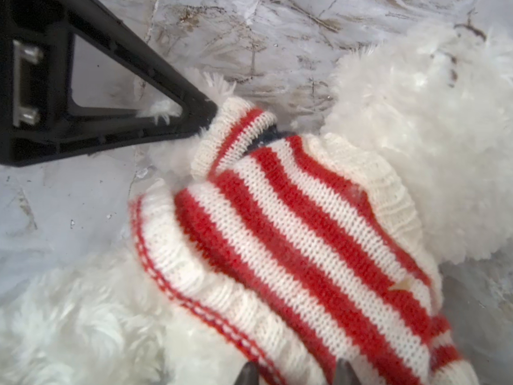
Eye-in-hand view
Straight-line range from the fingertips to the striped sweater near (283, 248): 3.8 centimeters.
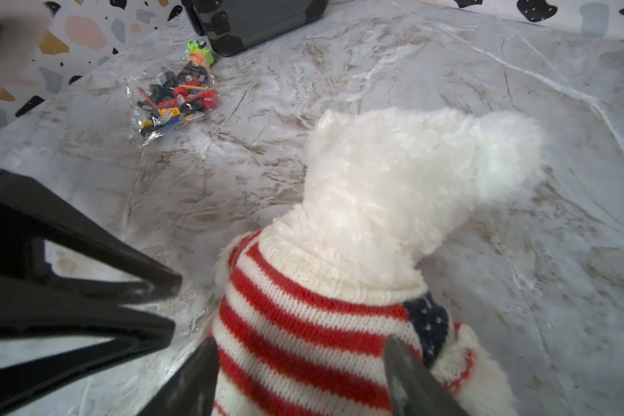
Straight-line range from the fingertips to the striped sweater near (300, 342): 1.5 centimeters.
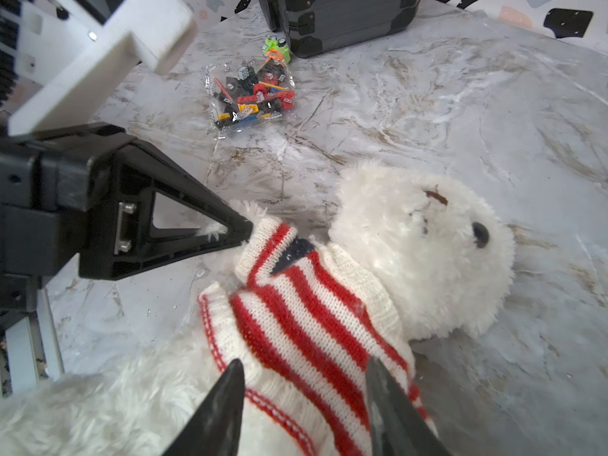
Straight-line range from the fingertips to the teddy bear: 8.4 centimeters.
